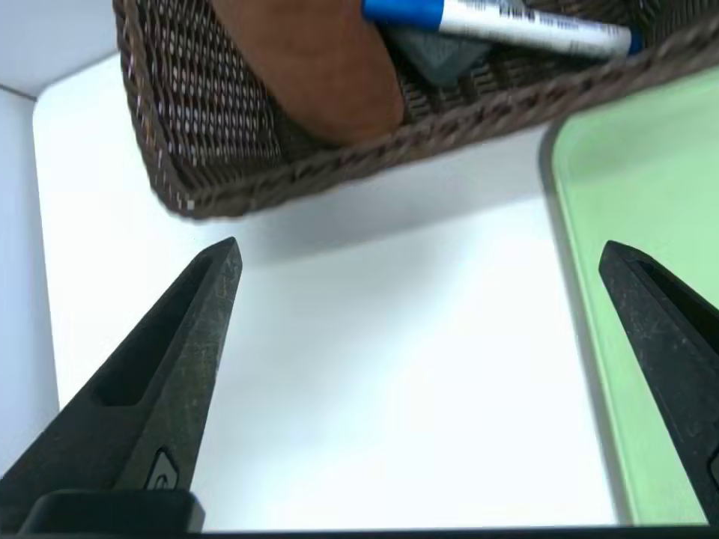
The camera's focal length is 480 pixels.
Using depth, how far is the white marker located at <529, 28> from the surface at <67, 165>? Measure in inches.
15.8 in
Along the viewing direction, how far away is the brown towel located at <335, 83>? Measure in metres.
0.241 m
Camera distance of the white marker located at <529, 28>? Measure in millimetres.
241 mm
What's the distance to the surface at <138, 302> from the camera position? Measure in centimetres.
39.8 cm
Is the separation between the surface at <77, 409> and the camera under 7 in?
yes
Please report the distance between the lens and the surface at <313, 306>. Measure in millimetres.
336 mm
